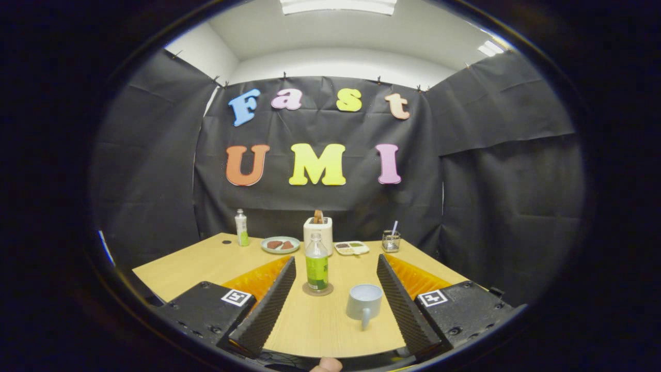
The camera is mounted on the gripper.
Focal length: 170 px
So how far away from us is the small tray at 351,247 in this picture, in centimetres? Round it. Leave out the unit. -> 77
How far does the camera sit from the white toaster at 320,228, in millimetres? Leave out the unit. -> 691
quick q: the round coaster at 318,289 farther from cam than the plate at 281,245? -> nope
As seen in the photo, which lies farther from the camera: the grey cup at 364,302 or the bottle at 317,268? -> bottle
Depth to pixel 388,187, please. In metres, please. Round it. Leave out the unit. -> 1.03
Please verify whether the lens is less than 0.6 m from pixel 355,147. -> nope
